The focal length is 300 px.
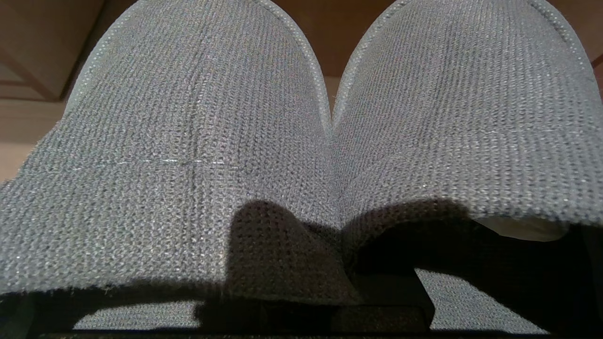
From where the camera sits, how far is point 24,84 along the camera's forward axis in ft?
2.389

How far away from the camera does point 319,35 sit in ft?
2.828

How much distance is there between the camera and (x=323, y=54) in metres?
0.840

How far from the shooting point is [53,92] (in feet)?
2.491

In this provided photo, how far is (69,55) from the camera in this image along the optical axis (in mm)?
793

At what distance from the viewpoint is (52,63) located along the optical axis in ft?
2.445

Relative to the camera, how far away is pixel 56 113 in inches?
30.22

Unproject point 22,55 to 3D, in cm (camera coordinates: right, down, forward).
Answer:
(-62.5, -25.5, 66.9)

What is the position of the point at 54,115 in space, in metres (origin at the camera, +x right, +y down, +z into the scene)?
(-0.633, -0.138, 0.765)

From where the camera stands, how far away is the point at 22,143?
2.409 feet

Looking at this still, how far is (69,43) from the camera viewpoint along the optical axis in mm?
793
